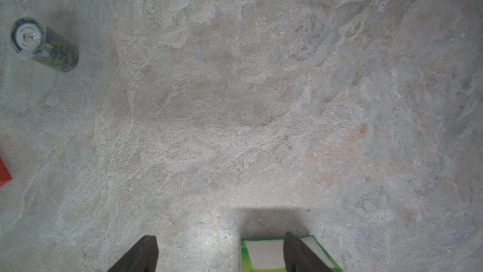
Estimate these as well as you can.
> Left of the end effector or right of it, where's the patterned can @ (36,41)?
left
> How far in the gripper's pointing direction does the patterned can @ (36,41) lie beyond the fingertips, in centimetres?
14.7
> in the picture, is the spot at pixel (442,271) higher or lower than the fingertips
lower
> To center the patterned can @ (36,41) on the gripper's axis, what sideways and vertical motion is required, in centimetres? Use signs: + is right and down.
[-19.3, -9.0]
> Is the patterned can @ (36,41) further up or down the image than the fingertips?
up
